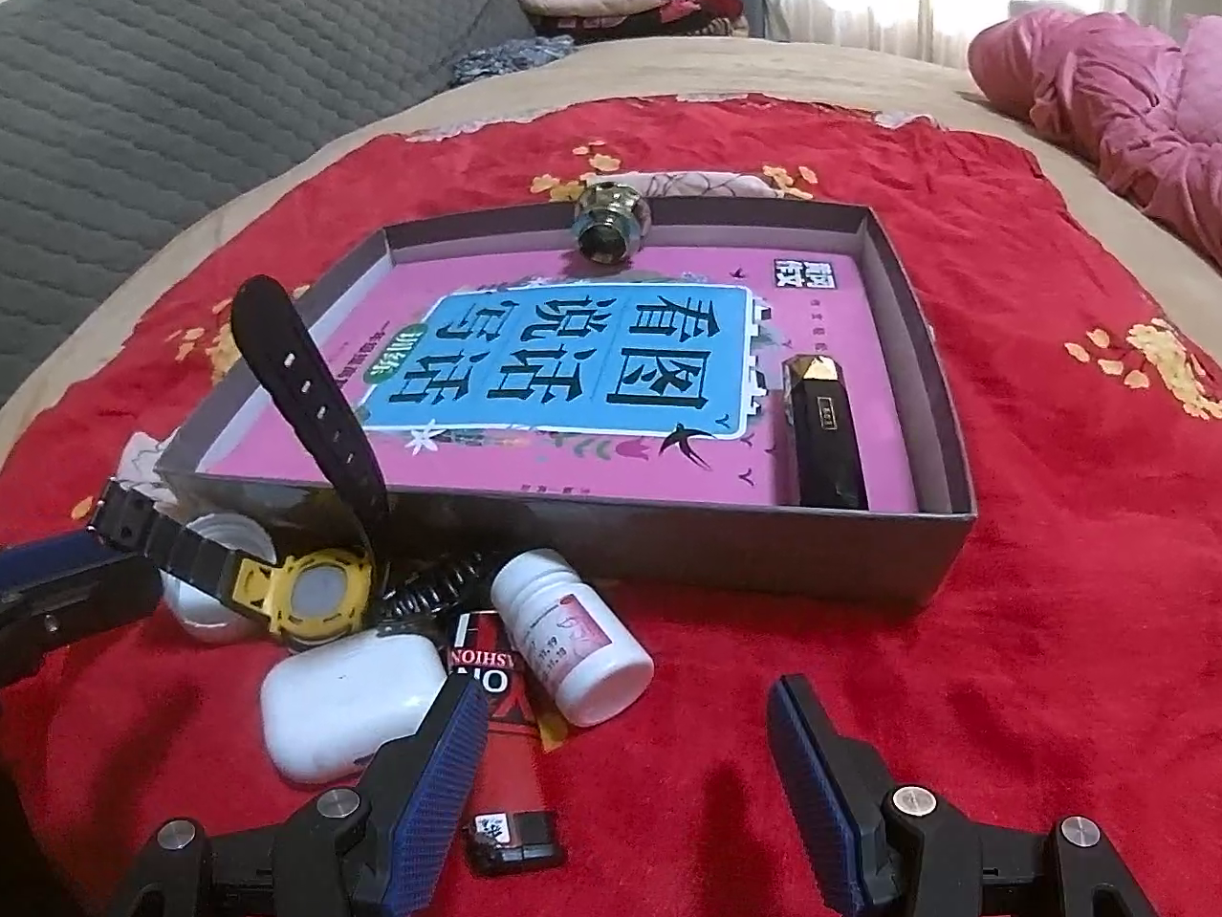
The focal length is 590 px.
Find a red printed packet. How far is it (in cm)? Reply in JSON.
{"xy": [500, 662], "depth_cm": 16.4}
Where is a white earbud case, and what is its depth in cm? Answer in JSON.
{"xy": [347, 709], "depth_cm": 14.5}
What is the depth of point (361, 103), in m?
0.855
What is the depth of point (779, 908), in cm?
11.5
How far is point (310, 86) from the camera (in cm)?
72.6
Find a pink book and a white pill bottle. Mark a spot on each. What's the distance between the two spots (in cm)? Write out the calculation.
Pink book: pixel (586, 356), depth ≈ 24.7 cm
White pill bottle: pixel (572, 643), depth ≈ 14.7 cm
Gap in the image plane ≈ 10.4 cm
Depth gap = 24.7 - 14.7 = 10.0 cm
Total distance = √(gap in the image plane² + depth gap²) = √(10.4² + 10.0²) = 14.4 cm
